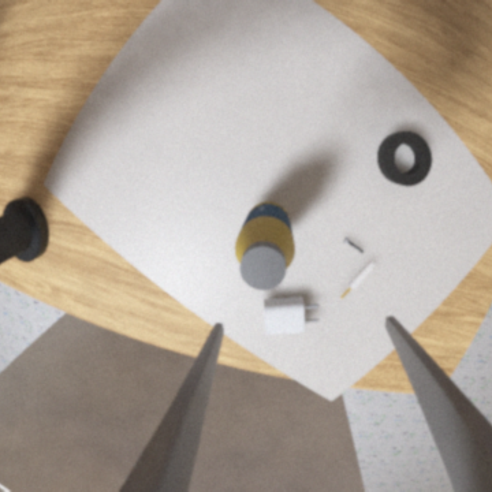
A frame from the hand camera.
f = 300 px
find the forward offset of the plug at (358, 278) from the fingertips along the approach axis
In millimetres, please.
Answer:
193 millimetres.
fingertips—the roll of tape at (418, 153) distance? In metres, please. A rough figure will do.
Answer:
0.25 metres.
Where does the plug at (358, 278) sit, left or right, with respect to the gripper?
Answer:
Right.
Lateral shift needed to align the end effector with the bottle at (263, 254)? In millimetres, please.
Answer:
22 millimetres left.
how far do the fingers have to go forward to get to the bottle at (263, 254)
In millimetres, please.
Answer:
68 millimetres.
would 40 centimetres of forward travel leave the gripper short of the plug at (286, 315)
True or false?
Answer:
False.
